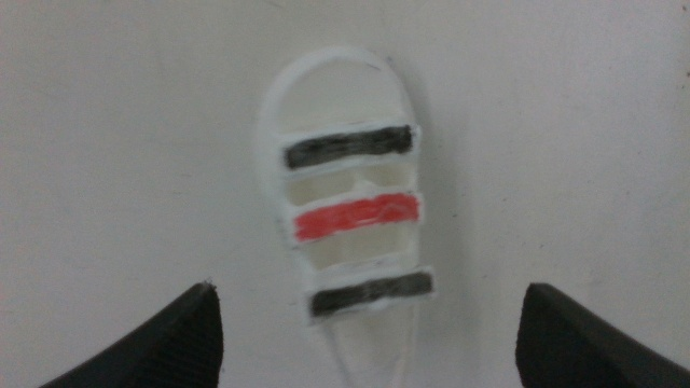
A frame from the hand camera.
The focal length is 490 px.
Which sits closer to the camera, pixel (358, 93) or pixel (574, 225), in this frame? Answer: pixel (358, 93)
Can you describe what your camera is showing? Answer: A pale, elongated item with a rounded end and dark and red bands across it lies on a light grey surface, with two dark gripper fingers at the lower edges.
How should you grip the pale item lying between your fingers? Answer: Gently, by its long sides
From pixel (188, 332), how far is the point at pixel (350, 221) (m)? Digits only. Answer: 0.060
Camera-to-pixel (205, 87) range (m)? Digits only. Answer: 0.164
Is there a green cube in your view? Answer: No, there is no green cube in view.
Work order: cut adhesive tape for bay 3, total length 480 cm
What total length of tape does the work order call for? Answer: 480 cm
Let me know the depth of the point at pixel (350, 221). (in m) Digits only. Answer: 0.142
